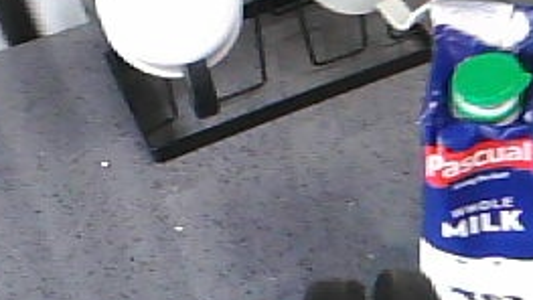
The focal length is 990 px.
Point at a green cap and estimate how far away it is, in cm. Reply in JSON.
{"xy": [489, 82], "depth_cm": 43.4}
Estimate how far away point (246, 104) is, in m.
0.73
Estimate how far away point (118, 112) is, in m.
0.74
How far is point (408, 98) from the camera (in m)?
0.73
